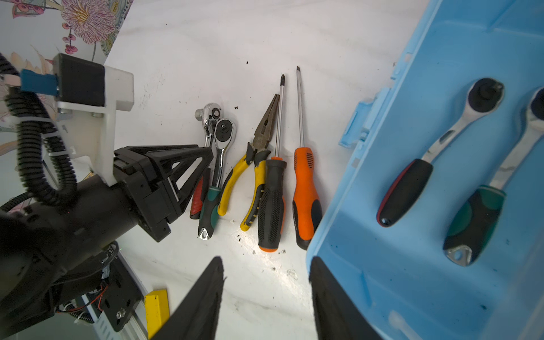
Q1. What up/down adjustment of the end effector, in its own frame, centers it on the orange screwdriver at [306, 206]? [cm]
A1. down by 3.9

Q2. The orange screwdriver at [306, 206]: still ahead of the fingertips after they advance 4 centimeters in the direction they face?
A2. yep

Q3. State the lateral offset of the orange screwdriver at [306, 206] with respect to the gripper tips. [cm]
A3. right by 4.5

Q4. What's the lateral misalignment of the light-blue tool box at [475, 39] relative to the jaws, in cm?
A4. right by 20.1

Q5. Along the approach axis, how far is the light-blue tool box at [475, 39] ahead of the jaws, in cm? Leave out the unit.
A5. 14.4

